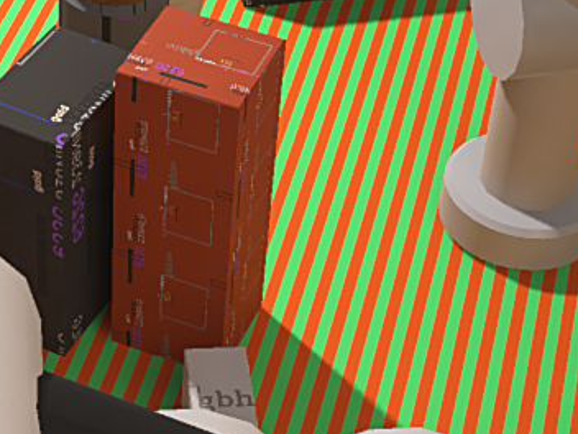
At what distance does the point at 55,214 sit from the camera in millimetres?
1015

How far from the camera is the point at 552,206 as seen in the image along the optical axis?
117.0cm

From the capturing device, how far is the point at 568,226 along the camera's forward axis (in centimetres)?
115.9

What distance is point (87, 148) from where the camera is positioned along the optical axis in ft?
3.328

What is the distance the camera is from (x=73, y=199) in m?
1.019

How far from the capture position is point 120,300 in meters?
1.076

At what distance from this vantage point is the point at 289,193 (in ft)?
3.989

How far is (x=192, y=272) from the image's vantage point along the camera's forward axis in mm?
1039

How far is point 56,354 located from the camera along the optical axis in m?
1.090
